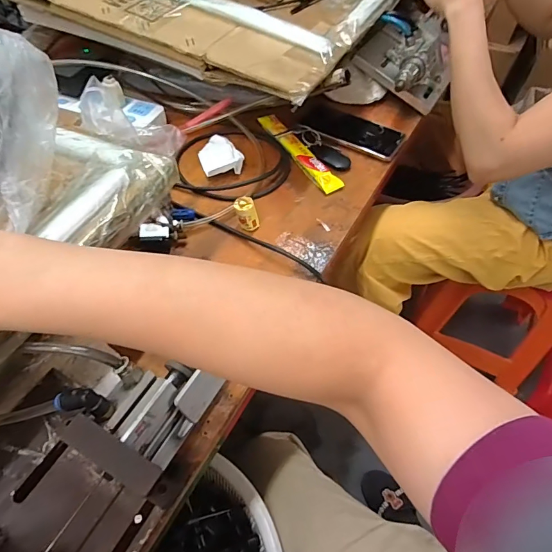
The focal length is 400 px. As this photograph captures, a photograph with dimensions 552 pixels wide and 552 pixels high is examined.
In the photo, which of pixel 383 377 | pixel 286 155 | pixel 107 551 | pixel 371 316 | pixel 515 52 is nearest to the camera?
pixel 383 377

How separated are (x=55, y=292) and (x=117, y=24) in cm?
52.7

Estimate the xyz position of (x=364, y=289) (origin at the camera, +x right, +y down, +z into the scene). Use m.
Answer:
(0.150, 0.023, 0.679)

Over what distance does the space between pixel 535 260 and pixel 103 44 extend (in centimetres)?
81.5

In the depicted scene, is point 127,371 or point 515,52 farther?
point 515,52

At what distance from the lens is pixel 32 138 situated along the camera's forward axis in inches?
12.08

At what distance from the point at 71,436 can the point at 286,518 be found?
13.24 inches

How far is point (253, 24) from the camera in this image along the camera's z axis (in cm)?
57.5

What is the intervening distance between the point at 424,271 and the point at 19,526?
0.61 meters

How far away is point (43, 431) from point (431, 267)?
579 millimetres

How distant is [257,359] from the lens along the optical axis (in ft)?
0.67

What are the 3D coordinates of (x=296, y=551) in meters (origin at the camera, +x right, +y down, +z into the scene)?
(0.024, 0.320, 0.468)

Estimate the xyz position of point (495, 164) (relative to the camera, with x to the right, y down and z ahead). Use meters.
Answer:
(0.303, -0.154, 0.557)

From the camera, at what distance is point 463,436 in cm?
17.0

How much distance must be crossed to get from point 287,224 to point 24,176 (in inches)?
12.11

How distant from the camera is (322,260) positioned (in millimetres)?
500

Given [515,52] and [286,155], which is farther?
[515,52]

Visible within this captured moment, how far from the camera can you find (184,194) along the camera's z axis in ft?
1.81

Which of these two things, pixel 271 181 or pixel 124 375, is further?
pixel 271 181

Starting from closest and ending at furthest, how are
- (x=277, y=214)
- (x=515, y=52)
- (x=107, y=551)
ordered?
(x=107, y=551) < (x=277, y=214) < (x=515, y=52)

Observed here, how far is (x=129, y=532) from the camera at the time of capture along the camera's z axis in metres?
0.31

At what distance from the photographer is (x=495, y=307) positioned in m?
1.27

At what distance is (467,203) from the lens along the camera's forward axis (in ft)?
2.26
